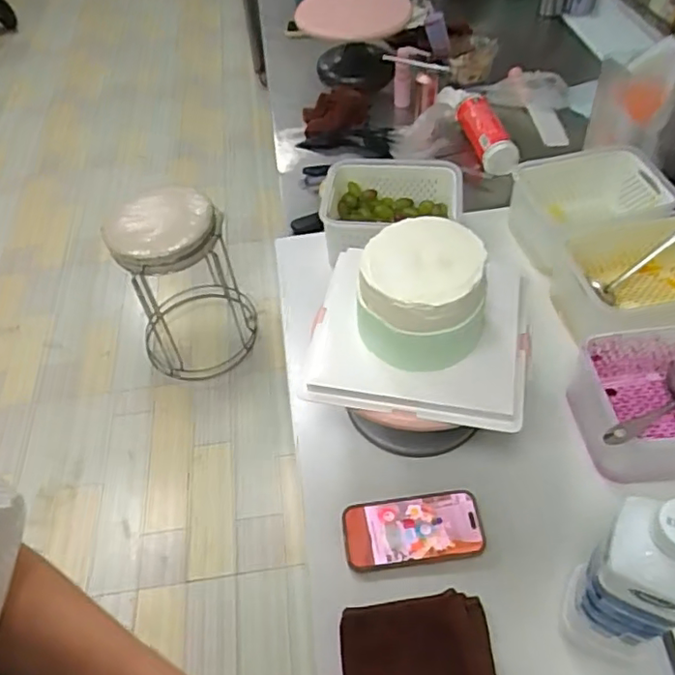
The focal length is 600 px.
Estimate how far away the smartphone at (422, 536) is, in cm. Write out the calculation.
Edge pixels: (343, 540), (480, 520)
Actual span across the line of sight ~ 15.4 cm
Span in the image = sqrt((480 - 343)**2 + (540 - 520)**2) = 138 px
Depth = focal length * actual span / span in the image = 600 * 15.4 / 138 = 67.0 cm
